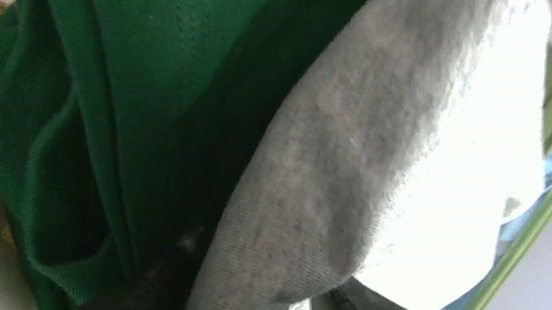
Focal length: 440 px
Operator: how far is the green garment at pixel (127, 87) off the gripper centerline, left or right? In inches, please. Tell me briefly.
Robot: For the green garment at pixel (127, 87): 0.9 inches left.
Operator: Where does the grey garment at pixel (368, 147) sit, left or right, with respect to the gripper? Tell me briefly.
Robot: Confirmed: right.
